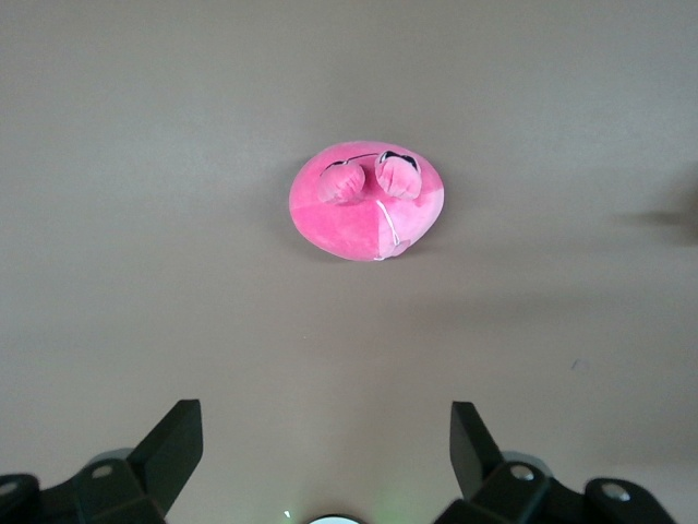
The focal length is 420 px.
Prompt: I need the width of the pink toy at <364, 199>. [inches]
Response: 7.5 inches

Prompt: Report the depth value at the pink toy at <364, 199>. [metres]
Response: 0.464 metres

